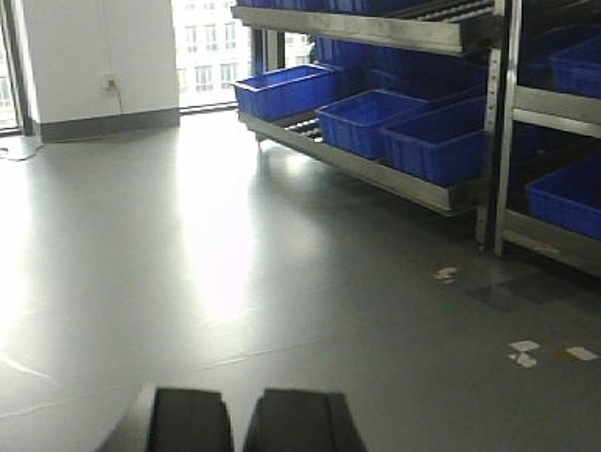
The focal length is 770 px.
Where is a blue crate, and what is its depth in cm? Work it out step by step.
Location: (295, 89)
Edges: (238, 103), (343, 78)
Apparent span = sqrt((343 - 238)**2 + (103 - 78)**2) = 108 px
True span ~ 51.9 cm
Depth = focal length * true span / apparent span = 770 * 51.9 / 108 = 370.0 cm
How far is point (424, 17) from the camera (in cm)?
266.2
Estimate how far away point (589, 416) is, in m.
1.666
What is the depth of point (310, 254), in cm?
262.6
